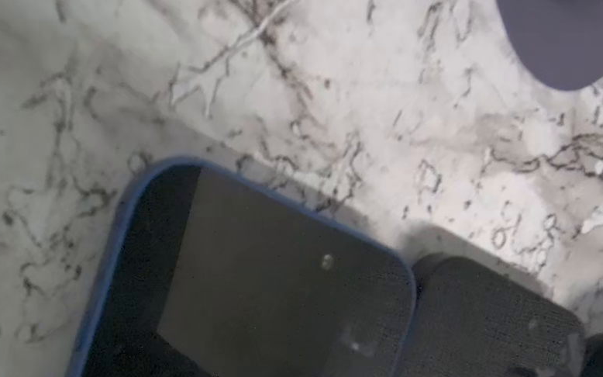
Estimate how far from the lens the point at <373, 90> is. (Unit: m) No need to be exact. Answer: It's 0.13 m away.
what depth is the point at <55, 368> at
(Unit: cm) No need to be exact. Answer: Approximately 9 cm.
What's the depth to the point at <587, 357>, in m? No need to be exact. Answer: I'd say 0.17 m.
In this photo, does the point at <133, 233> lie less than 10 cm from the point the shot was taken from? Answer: Yes
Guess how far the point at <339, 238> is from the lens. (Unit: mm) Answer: 110 mm or so.
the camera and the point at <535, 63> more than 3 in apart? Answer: Yes
